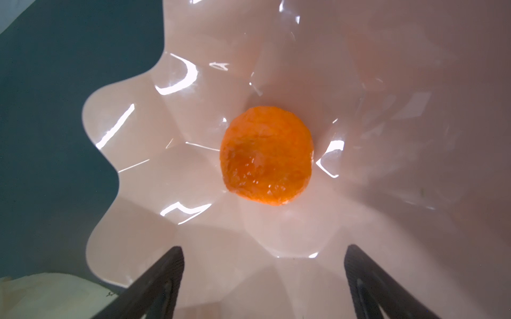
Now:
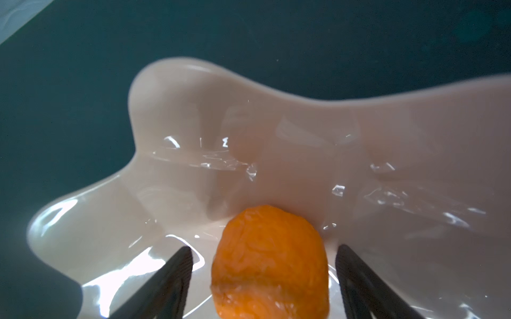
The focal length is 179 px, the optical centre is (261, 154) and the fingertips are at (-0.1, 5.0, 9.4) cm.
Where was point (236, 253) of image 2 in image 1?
[240, 126]
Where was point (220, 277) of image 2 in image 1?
[228, 143]
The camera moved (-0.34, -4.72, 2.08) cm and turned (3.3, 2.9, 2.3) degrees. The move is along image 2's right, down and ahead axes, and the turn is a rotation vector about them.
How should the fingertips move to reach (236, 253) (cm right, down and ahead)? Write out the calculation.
In image 1: (240, 126)
Lens distortion: small
With the camera's turn undone = (240, 126) rotated by (-3.3, -2.9, -2.3) degrees = (230, 137)
Parallax in y = 137 - 253 = -116 px
Pixels from centre = 137 - 154 = -17 px
Depth = (focal length * move down - pixels from centre * move ahead) / parallax = (179 * (-4.72) - (-17) * 2.08) / (-116) = (-844.88 - (-35.36)) / (-116) = -809.52 / (-116) = 7.0 cm
Right of the camera ~ -1.0 cm
Down from the camera ~ 3.6 cm
Offset = (right, down, depth) - fingertips = (-1.0, 3.6, 7.0) - (-0.1, 5.0, 9.4) = (-0.9, -1.4, -2.4) cm
Is that point where the fingertips would close? no
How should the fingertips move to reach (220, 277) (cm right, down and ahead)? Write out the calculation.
In image 1: (228, 143)
Lens distortion: small
With the camera's turn undone = (228, 143) rotated by (-3.3, -2.9, -2.3) degrees = (218, 155)
Parallax in y = 155 - 277 = -122 px
Pixels from centre = 155 - 154 = 1 px
Depth = (focal length * move down - pixels from centre * move ahead) / parallax = (179 * (-4.72) - 1 * 2.08) / (-122) = (-844.88 - 2.08) / (-122) = -846.96 / (-122) = 6.9 cm
Right of the camera ~ -1.6 cm
Down from the camera ~ 4.5 cm
Offset = (right, down, depth) - fingertips = (-1.6, 4.5, 6.9) - (-0.1, 5.0, 9.4) = (-1.5, -0.5, -2.5) cm
Is that point where the fingertips would close? maybe
